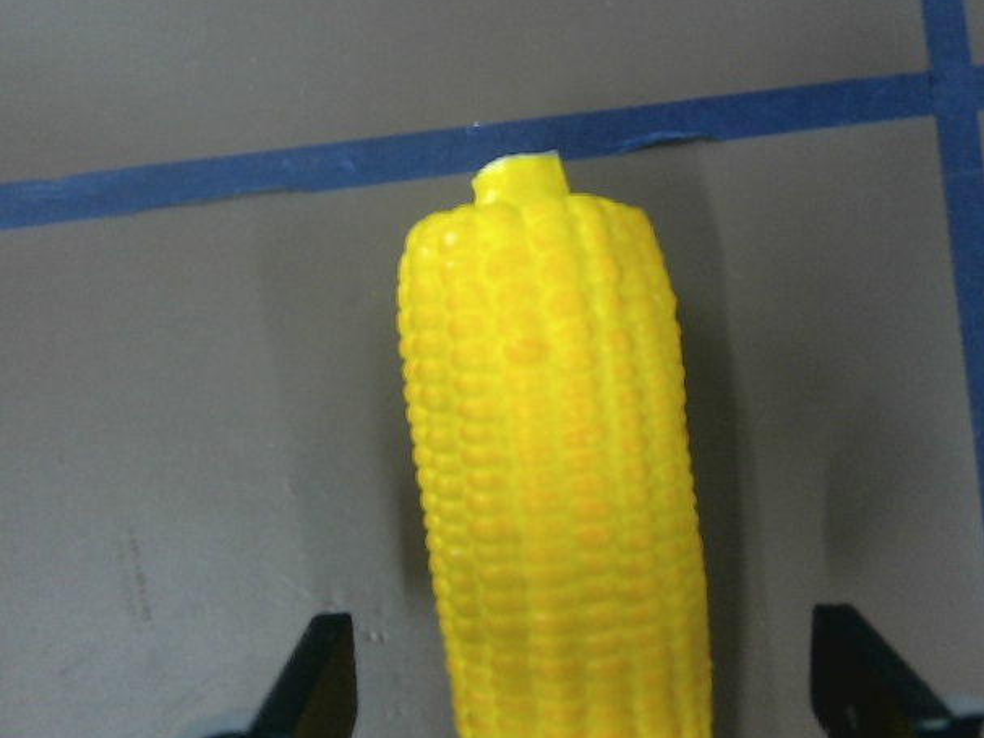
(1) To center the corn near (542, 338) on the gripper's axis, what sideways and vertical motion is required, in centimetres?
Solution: 0.9 centimetres left, then 6.5 centimetres up.
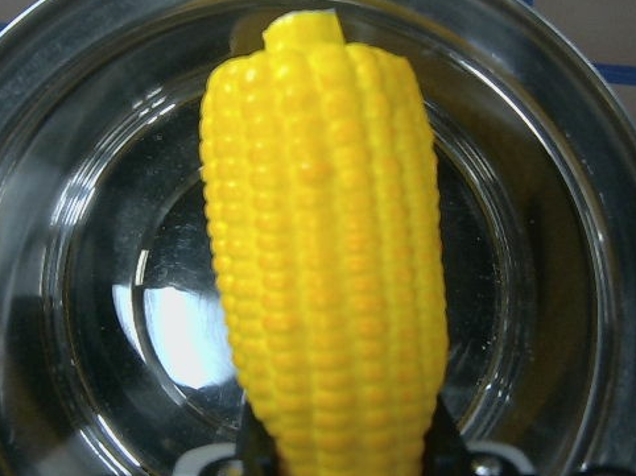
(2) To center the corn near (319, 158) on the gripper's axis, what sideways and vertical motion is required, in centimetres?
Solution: 0.6 centimetres left, then 6.9 centimetres up.
